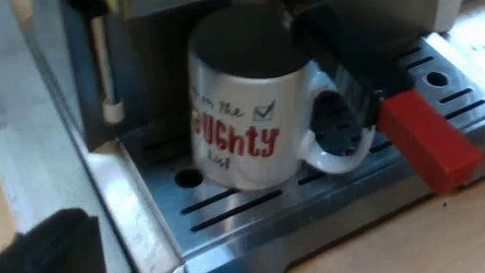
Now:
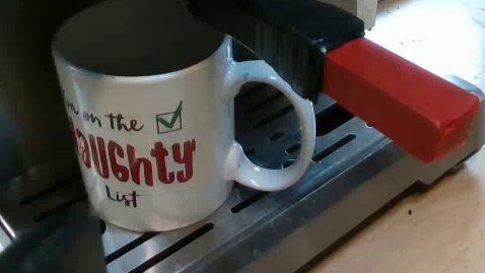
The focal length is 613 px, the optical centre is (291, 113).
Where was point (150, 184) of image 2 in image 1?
[241, 154]
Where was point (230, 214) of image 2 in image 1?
[297, 185]
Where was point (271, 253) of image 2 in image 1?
[324, 220]
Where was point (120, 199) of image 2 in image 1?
[217, 161]
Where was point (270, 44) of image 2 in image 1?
[346, 80]
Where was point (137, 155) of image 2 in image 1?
[235, 133]
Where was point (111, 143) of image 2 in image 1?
[218, 121]
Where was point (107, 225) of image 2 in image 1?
[203, 178]
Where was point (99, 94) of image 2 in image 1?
[216, 87]
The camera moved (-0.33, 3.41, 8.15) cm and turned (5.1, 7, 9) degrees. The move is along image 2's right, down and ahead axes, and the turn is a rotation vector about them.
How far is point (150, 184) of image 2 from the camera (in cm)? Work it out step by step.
In image 1: (241, 154)
Lens distortion: small
Without the rotation = (241, 154) rotated by (-5.1, -7, -9) degrees = (175, 224)
Parallax in y = 224 - 184 = 40 px
Pixels from centre = 224 - 113 = 111 px
Depth = (focal length * move down - pixels from centre * move ahead) / parallax = (613 * 3.41 - 111 * 8.15) / 40 = (2090.33 - 904.65) / 40 = 1185.68 / 40 = 29.6 cm
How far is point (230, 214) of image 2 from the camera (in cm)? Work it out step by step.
In image 1: (297, 185)
Lens distortion: small
Without the rotation = (297, 185) rotated by (-5.1, -7, -9) degrees = (237, 245)
Parallax in y = 245 - 214 = 31 px
Pixels from centre = 245 - 113 = 132 px
Depth = (focal length * move down - pixels from centre * move ahead) / parallax = (613 * 3.41 - 132 * 8.15) / 31 = (2090.33 - 1075.8) / 31 = 1014.53 / 31 = 32.7 cm
